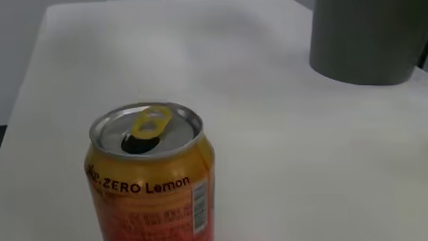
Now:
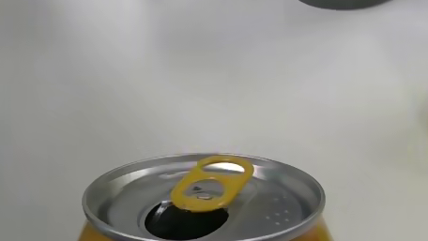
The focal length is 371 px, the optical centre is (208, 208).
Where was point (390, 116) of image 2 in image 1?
[409, 150]
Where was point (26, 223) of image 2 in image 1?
[58, 177]
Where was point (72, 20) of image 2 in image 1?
[120, 54]
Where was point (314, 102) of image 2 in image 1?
[341, 133]
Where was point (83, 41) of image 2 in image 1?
[129, 68]
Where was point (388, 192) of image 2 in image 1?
[415, 197]
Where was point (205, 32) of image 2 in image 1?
[241, 79]
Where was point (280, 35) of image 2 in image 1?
[307, 90]
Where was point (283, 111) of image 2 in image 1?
[314, 134]
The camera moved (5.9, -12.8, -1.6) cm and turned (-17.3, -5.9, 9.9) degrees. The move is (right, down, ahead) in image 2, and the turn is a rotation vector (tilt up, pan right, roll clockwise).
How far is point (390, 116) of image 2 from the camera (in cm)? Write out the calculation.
Match in image 1: (409, 150)
Lens distortion: small
With the camera's turn undone = (409, 150) rotated by (17.3, 5.9, -9.9) degrees = (464, -29)
Disparity in y = -29 - 116 = -145 px
Pixels from centre = -29 - 208 = -237 px
Depth = (focal length * move down - pixels from centre * move ahead) / disparity = (371 * (-12.8) - (-237) * (-1.6)) / (-145) = (-4748.8 - 379.2) / (-145) = -5128 / (-145) = 35.4 cm
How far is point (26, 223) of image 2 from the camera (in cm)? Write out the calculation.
Match in image 1: (58, 177)
Lens distortion: small
With the camera's turn undone = (58, 177) rotated by (17.3, 5.9, -9.9) degrees = (80, 86)
Disparity in y = 86 - 223 = -137 px
Pixels from centre = 86 - 208 = -122 px
Depth = (focal length * move down - pixels from centre * move ahead) / disparity = (371 * (-12.8) - (-122) * (-1.6)) / (-137) = (-4748.8 - 195.2) / (-137) = -4944 / (-137) = 36.1 cm
